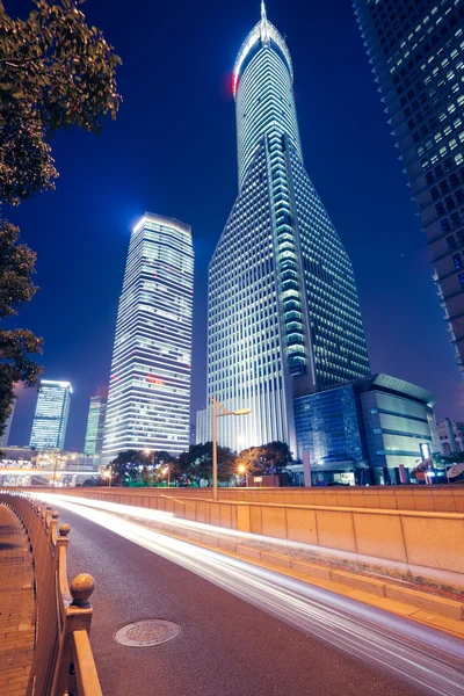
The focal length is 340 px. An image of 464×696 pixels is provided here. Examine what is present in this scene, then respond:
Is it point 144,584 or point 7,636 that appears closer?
point 7,636

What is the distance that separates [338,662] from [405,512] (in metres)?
5.21

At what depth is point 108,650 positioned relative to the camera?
5031mm

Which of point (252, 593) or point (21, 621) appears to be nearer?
point (21, 621)

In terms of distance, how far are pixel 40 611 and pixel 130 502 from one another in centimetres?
2922

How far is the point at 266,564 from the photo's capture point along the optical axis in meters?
10.4

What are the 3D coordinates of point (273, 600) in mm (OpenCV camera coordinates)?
(865, 5301, 7156)

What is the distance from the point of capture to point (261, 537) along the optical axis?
13578 millimetres

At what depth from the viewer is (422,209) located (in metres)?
76.4

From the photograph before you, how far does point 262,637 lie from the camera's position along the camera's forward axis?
5.47 metres

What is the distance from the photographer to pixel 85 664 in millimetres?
2281

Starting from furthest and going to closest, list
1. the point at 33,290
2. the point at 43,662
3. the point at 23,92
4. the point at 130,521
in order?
the point at 130,521 → the point at 33,290 → the point at 23,92 → the point at 43,662

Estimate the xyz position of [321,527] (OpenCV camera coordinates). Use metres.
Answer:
(2.97, 5.92, 11.25)

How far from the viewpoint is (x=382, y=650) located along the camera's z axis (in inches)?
196

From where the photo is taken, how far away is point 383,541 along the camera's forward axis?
9.20m

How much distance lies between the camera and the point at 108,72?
601 cm

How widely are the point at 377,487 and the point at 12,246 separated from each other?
107 ft

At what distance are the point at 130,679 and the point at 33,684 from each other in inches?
44.5

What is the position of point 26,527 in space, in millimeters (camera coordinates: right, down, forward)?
(-10523, 9159, 17406)

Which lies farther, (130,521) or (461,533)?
(130,521)

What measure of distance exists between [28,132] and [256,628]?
10521 mm

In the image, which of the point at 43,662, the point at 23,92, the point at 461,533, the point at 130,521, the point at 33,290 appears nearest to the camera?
the point at 43,662

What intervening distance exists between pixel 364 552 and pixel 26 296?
15093 millimetres
